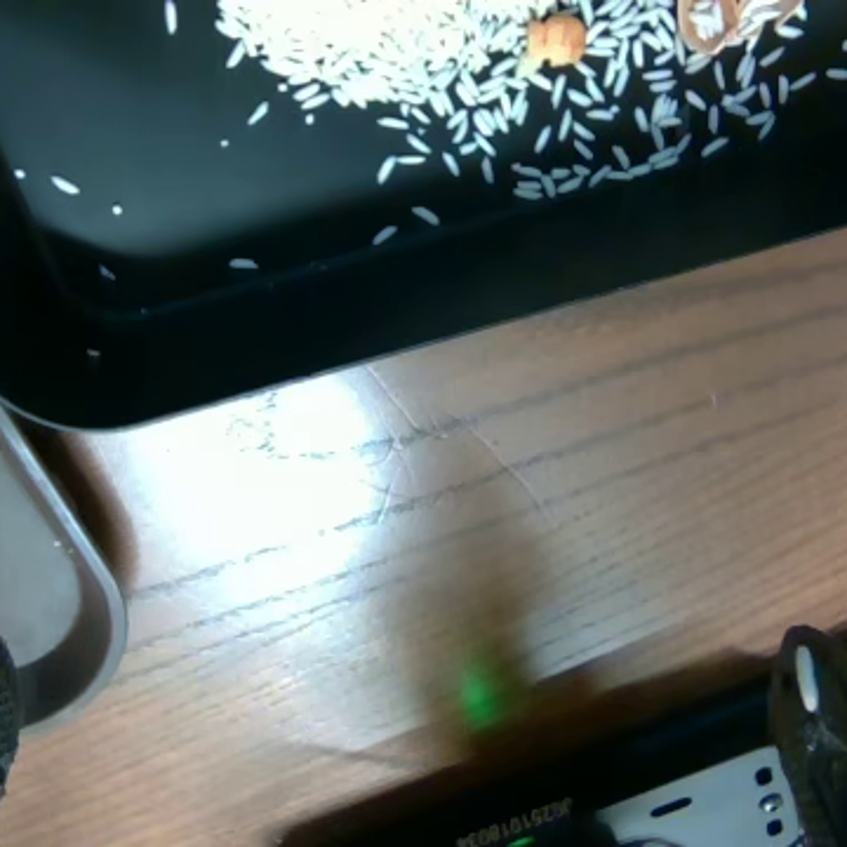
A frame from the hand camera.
**If the end effector should aim straight at the black tray at x=111, y=325, what in-plane move is needed?**
The offset is 6.6 cm to the left and 1.5 cm up.

**Is the black tray at x=111, y=325 beyond where the jaws end up after a 5.1 cm advance along their pointing direction?**
yes

